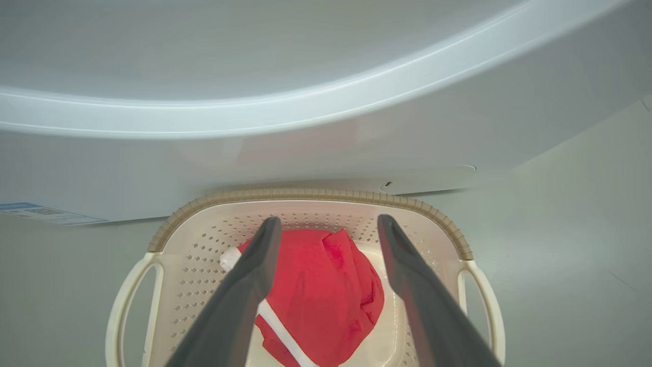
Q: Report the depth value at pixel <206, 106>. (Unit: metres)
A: 0.157 metres
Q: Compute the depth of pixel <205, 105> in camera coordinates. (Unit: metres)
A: 0.157 metres
